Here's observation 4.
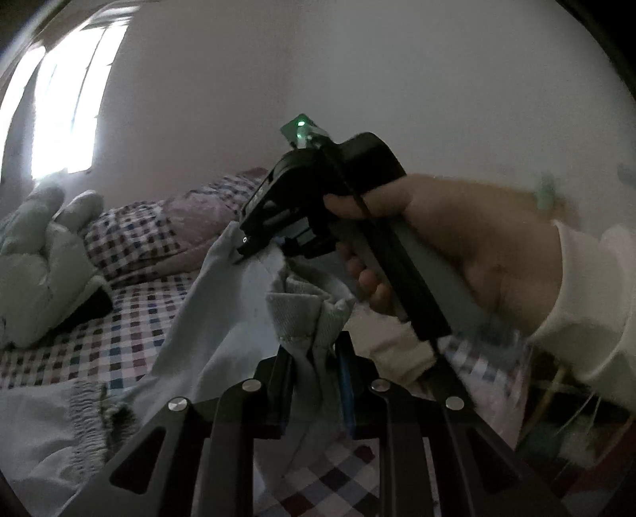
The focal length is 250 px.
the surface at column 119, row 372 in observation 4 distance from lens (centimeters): 30
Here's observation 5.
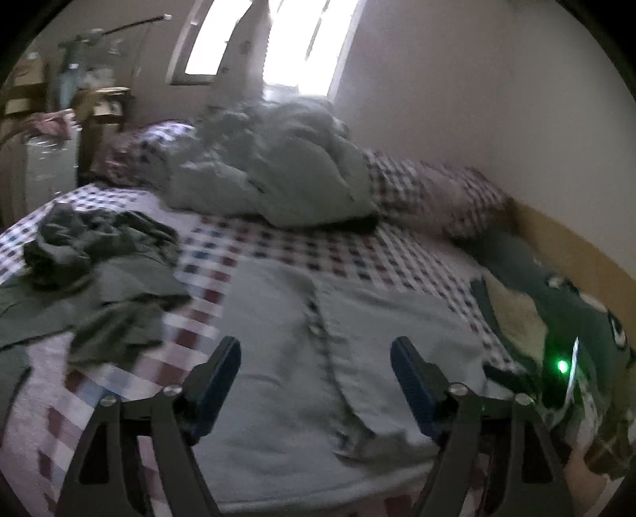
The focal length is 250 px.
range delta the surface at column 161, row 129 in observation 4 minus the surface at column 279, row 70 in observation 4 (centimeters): -29
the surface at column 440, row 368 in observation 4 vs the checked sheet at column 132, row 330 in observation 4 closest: surface at column 440, row 368 in observation 4
